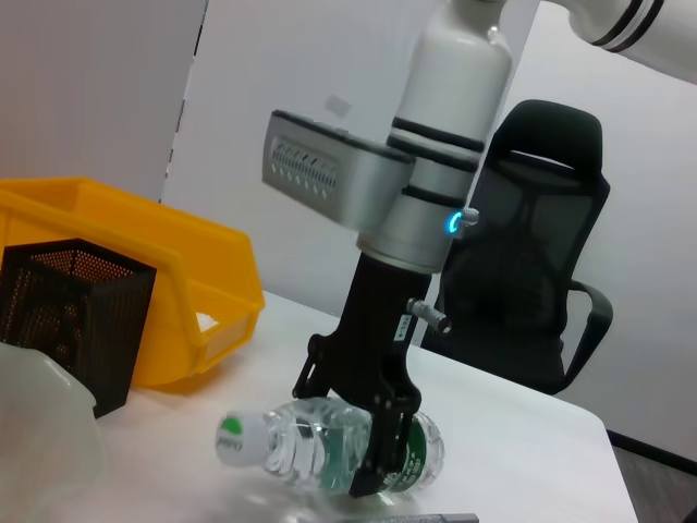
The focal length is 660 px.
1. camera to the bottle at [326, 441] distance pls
40.1 cm.
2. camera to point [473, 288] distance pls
229.3 cm.
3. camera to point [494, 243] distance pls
228.7 cm.
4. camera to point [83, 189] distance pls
64.1 cm.
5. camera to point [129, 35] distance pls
71.8 cm.
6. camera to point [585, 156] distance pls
220.5 cm.
